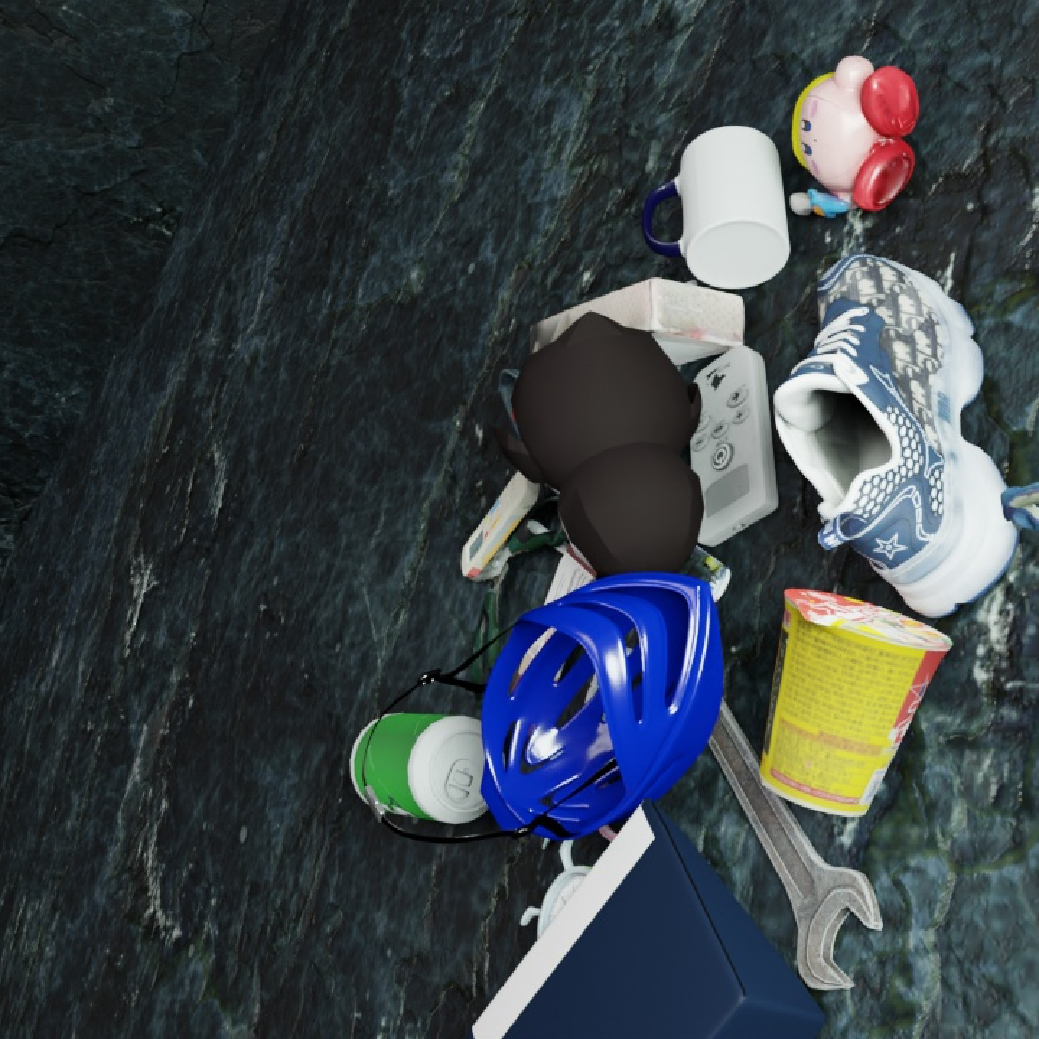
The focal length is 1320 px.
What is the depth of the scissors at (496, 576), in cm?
116.8
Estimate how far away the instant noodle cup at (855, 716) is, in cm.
77.6
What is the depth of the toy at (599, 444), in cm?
95.8
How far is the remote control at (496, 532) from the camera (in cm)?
119.2
